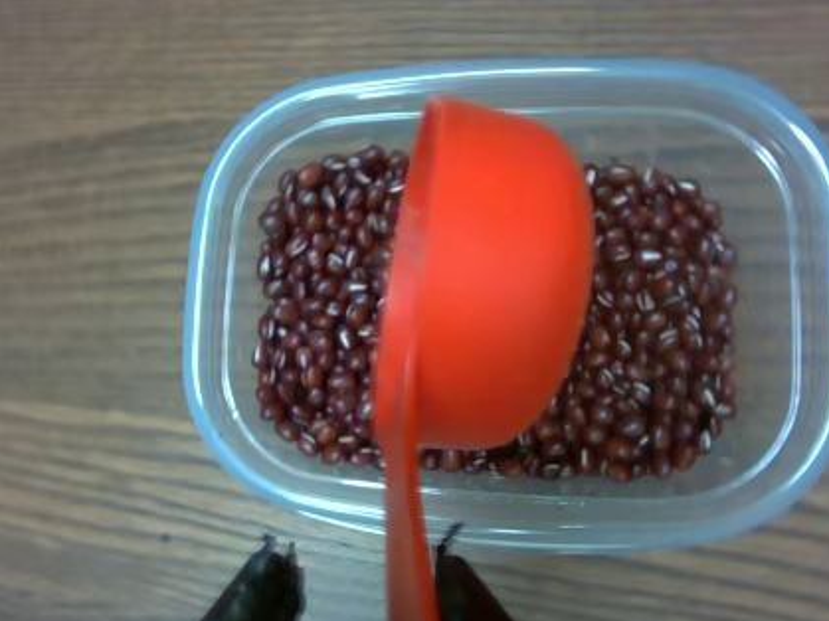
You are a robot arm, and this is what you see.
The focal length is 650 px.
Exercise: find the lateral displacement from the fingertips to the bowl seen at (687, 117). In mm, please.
78 right
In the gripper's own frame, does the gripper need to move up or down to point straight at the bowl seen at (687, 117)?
up
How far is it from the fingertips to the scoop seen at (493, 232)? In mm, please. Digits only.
59
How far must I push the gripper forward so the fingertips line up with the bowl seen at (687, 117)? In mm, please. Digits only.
98
